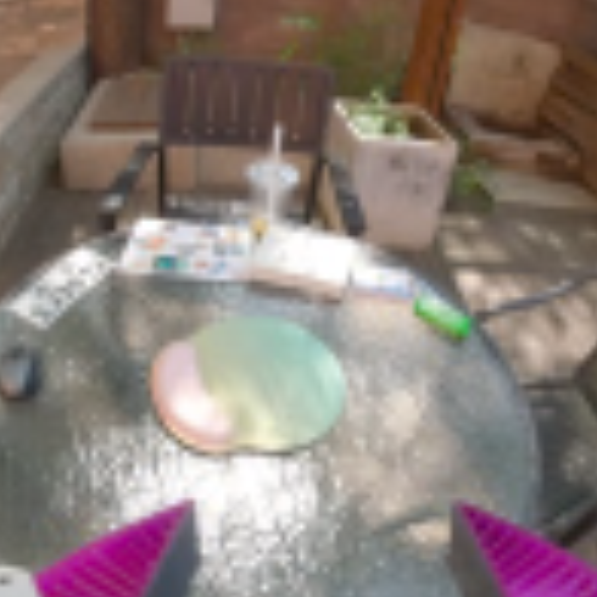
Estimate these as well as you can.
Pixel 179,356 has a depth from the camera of 66.7 cm.
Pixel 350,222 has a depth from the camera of 117.3 cm.
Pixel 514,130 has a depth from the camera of 363.8 cm.
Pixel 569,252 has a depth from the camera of 250.1 cm.
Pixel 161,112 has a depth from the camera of 140.9 cm.
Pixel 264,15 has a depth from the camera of 322.5 cm.
